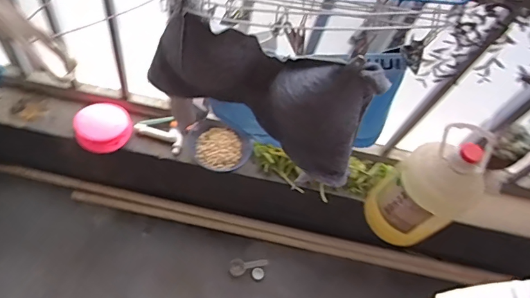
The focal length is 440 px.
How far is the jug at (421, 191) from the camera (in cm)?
96.9
